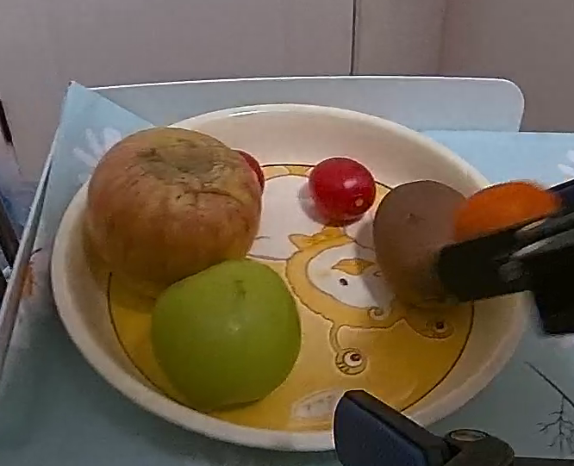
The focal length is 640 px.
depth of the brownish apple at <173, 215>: 0.232 m
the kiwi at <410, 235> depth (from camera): 0.265 m
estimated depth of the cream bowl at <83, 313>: 0.236 m
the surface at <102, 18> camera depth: 1.193 m
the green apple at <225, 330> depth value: 0.209 m
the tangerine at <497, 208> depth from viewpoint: 0.186 m
